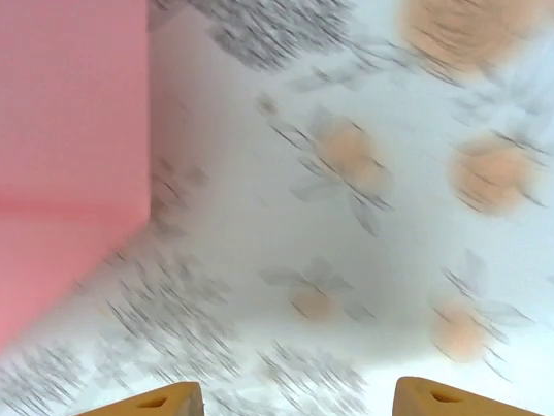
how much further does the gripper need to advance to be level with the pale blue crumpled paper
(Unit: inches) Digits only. no pale blue crumpled paper in view
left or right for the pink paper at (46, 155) left
